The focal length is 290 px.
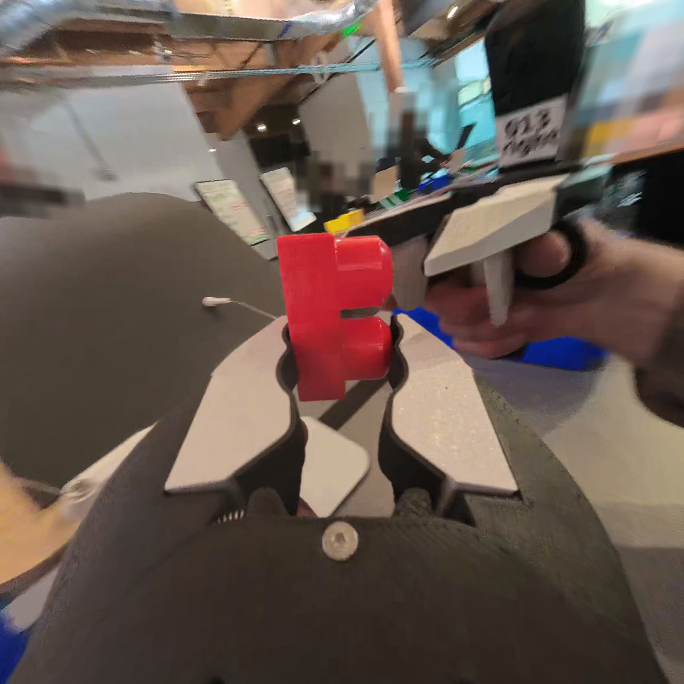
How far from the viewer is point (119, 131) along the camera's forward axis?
11.224 feet

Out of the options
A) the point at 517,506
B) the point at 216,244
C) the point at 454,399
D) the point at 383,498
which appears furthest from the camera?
the point at 216,244

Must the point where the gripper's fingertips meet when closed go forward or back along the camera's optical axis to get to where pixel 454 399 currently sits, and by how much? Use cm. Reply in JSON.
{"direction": "back", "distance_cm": 6.1}

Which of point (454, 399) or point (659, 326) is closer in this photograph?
point (454, 399)

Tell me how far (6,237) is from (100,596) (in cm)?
42.7

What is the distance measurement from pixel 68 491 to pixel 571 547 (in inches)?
9.58

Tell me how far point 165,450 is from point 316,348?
2.24 inches

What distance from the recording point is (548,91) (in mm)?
156

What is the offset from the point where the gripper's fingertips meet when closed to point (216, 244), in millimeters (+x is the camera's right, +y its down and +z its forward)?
(-156, -110, 212)

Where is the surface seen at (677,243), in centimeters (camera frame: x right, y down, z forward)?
(224.3, -66.0, 191.7)

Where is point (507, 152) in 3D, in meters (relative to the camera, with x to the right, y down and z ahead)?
(0.109, -0.124, 0.188)

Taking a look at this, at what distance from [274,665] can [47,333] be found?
30.8 centimetres

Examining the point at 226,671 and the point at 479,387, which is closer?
the point at 226,671

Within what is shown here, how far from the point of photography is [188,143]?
12.832ft

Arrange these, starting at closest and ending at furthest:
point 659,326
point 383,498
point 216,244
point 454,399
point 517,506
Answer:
point 517,506 → point 454,399 → point 659,326 → point 383,498 → point 216,244

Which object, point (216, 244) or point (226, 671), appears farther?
point (216, 244)

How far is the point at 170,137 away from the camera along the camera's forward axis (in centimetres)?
376.1

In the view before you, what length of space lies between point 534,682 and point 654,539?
274 mm

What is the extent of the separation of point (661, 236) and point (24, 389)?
120.17 inches

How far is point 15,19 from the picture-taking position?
1971 mm

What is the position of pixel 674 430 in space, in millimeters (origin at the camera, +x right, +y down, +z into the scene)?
(300, 79, 259)

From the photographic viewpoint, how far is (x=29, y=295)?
9.89 inches

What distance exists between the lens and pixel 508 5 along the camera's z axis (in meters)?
0.15

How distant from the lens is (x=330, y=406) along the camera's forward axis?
17.85 inches

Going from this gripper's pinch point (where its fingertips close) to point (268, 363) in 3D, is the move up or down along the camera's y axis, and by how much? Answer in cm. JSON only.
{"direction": "down", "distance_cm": 1.8}

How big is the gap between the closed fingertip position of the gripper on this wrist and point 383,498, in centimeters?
23.3

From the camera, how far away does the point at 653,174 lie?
117.3 cm
